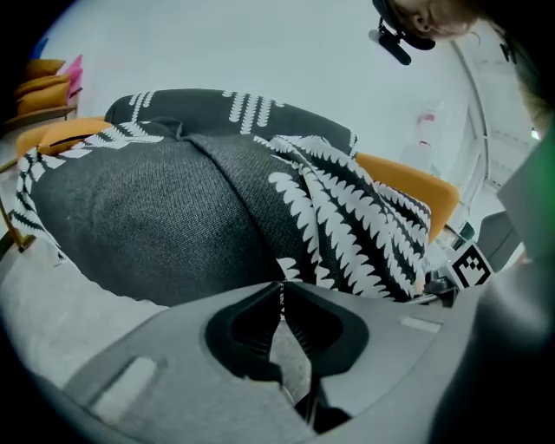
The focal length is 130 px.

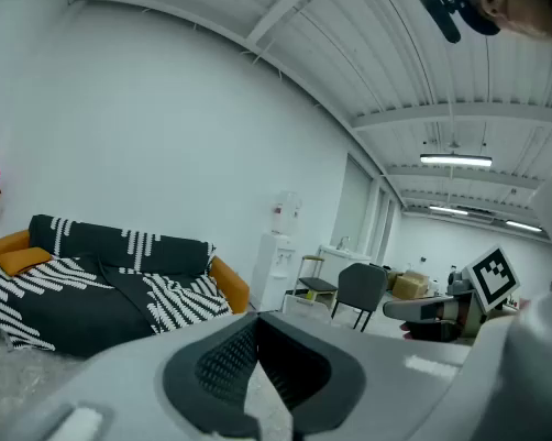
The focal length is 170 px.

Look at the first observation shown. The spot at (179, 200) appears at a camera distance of 5 in.
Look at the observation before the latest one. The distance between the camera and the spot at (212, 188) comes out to 6 in.
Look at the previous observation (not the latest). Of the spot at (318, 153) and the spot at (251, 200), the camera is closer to the spot at (251, 200).
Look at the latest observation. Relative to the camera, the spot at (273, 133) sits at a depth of 70 in.
